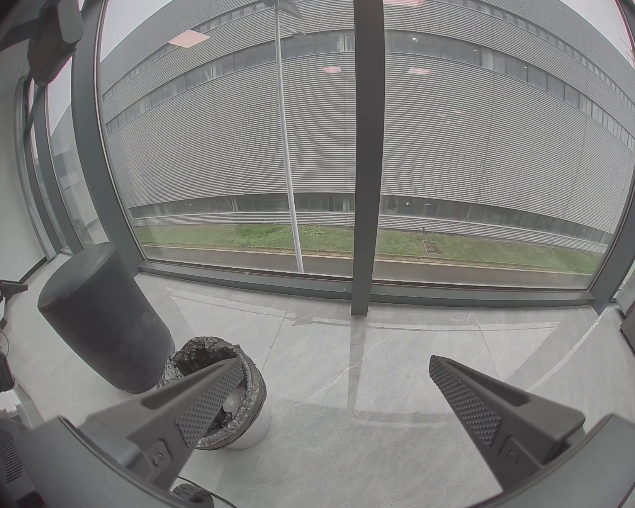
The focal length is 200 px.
Checking: how far is point (339, 307) from my camera right now? Tell me briefly.
About 80.9 cm.

40 cm: is point (460, 228) farther than that from the camera?
yes

In this image, is point (282, 218) over 30 cm away from the camera?
yes

